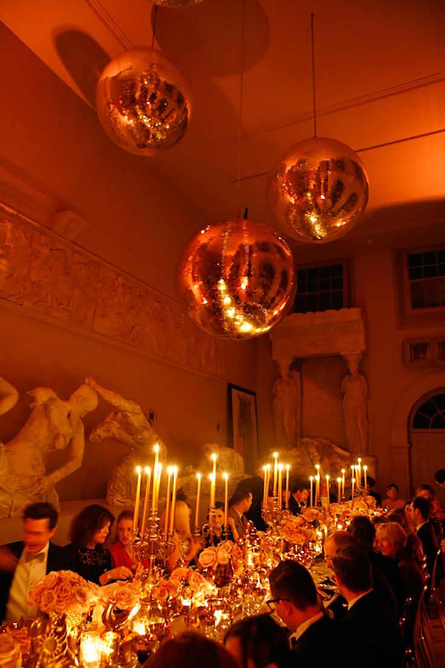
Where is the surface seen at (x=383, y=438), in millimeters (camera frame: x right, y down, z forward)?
(3673, 2391, 10477)

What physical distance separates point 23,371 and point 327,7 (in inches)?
215

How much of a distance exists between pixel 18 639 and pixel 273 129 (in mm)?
7412

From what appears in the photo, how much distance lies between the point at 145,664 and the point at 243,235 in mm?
1869

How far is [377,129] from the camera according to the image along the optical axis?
7367 mm

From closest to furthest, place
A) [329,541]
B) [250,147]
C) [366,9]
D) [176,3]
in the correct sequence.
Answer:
1. [176,3]
2. [329,541]
3. [366,9]
4. [250,147]

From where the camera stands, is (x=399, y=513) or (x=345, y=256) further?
(x=345, y=256)

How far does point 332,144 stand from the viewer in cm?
296

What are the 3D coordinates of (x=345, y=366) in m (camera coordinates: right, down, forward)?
(3.02, 0.81, 11.28)

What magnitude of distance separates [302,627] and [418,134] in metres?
7.58

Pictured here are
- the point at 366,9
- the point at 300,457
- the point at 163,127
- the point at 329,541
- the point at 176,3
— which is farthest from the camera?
the point at 300,457

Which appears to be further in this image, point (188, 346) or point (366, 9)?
point (188, 346)

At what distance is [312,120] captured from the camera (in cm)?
720

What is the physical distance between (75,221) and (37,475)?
127 inches

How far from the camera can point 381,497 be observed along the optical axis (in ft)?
33.1

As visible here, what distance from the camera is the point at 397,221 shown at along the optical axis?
10500mm

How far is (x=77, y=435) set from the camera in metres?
5.12

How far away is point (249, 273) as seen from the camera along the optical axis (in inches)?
92.3

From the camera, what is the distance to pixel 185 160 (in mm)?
8312

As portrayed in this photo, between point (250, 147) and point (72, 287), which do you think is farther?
point (250, 147)

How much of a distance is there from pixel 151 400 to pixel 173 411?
2.35ft

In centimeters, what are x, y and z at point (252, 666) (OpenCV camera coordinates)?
(10, 106, 146)

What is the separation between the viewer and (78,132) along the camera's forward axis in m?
6.59
